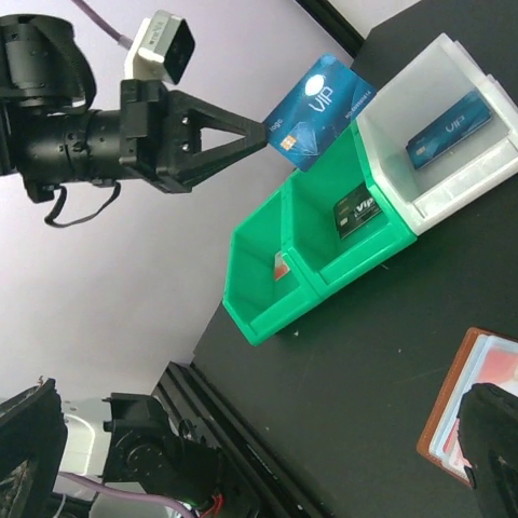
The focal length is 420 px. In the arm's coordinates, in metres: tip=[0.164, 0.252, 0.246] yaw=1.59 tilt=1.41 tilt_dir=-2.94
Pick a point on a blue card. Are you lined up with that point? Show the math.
Blue card: at (329, 97)
Spot straight below the gripper: right of the picture
Error right in the picture ≈ 0.016 m (as if seen from straight overhead; perspective puts the point's pixel left of the landing spot)
Error up in the picture ≈ 0.281 m
Picture right, in the arm's axes = (cos(yaw), sin(yaw)) = (cos(1.59), sin(1.59)) = (-0.019, 1.000)
Picture up, in the arm's axes = (-sin(yaw), cos(yaw)) = (-1.000, -0.019)
Move = error right × picture right + error up × picture up = 0.016 × (-0.019, 1.000) + 0.281 × (-1.000, -0.019) = (-0.281, 0.011) m
Target = tip + move = (0.164, 0.252) + (-0.281, 0.011) = (-0.117, 0.263) m
Length of the move = √((-0.281)² + 0.011²) = 0.281 m
Lined up (within 0.02 m)? 0.281 ≥ 0.02, so no
